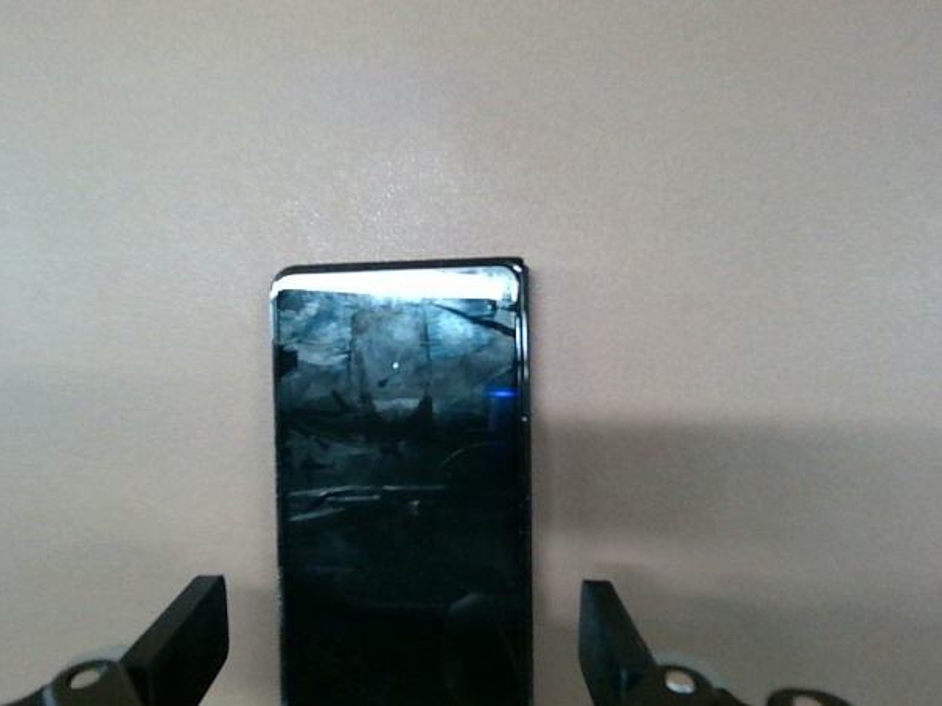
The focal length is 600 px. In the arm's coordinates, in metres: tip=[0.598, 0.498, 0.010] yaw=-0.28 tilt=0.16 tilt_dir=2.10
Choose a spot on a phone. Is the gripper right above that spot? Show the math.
Phone: at (403, 498)
Spot straight below the gripper: (412, 587)
Offset right in the picture: about -0.002 m
Offset up in the picture: about 0.025 m
Picture right, in the arm's axes = (cos(yaw), sin(yaw)) = (cos(-0.28), sin(-0.28)) = (0.961, -0.276)
Picture up, in the arm's axes = (-sin(yaw), cos(yaw)) = (0.276, 0.961)
Move = offset right * picture right + offset up * picture up = -0.002 * (0.961, -0.276) + 0.025 * (0.276, 0.961) = (0.005, 0.025) m
New position = tip + move = (0.598, 0.498) + (0.005, 0.025) = (0.603, 0.523) m
Distance to move = sqrt(0.005^2 + 0.025^2) = 0.025 m
Lined up (within 0.02 m)? 0.025 >= 0.02, so no
